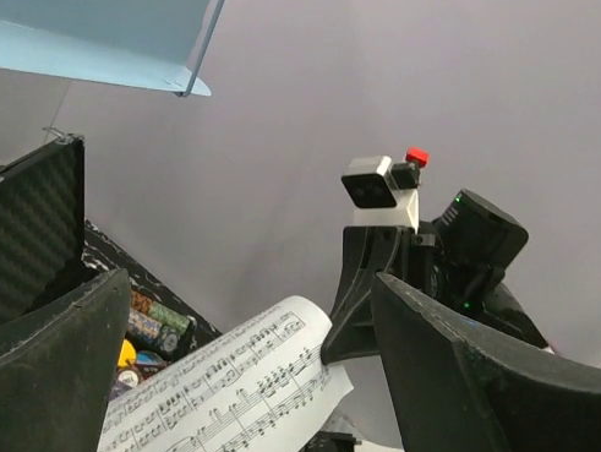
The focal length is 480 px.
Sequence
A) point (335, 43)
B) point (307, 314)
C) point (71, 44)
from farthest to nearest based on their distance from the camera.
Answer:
point (335, 43) > point (307, 314) > point (71, 44)

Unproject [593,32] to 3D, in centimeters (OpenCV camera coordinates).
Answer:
(37.1, -24.6, 64.1)

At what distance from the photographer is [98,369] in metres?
0.117

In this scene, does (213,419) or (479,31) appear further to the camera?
(479,31)

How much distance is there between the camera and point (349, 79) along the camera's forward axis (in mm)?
735

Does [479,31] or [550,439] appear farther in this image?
[479,31]

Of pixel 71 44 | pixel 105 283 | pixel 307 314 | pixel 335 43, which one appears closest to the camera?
pixel 105 283

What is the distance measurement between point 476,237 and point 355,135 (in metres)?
0.349

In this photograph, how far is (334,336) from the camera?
34.7cm

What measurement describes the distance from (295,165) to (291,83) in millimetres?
130

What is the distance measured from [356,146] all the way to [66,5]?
59.3 centimetres

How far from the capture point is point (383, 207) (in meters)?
0.420

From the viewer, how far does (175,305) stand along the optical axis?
86.3cm

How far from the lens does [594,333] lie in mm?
725

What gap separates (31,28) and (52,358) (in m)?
0.154

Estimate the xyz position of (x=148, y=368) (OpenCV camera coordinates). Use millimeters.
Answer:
(-216, 202, 663)

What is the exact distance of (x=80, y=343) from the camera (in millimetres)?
104

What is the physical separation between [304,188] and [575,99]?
0.396 meters

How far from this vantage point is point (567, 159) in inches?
26.92

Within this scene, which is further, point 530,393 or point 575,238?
point 575,238

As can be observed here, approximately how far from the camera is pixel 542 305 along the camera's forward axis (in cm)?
73.5

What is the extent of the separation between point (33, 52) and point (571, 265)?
0.737 m

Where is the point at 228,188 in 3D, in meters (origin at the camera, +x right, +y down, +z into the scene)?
(-0.128, -0.067, 0.839)
